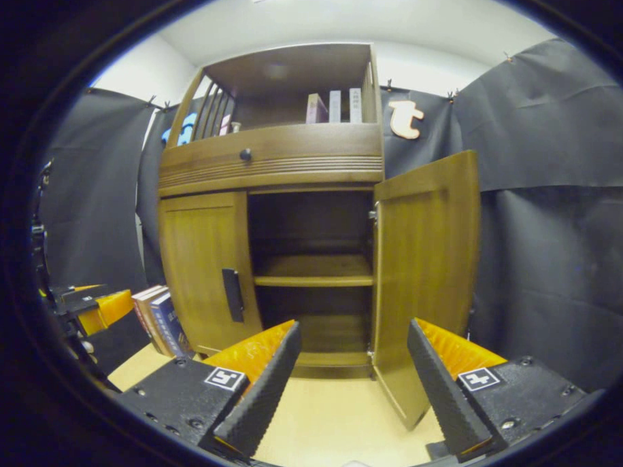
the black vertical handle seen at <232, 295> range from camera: 45.0 centimetres.
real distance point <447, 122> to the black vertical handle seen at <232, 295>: 139.2 centimetres.
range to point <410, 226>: 26.6 centimetres.
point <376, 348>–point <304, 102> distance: 109.2 centimetres.
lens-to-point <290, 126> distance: 43.4 centimetres.
